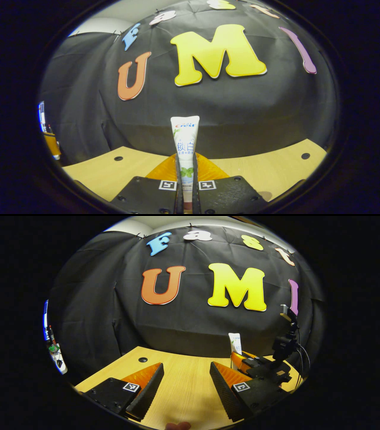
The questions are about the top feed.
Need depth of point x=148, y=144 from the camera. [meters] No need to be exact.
Estimated at 0.46 meters.
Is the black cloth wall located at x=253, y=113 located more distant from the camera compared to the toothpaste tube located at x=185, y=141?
yes
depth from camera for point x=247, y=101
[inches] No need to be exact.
15 inches or so.
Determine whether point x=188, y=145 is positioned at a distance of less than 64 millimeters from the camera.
no
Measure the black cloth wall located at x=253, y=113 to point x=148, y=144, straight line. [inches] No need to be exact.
Around 21 inches.
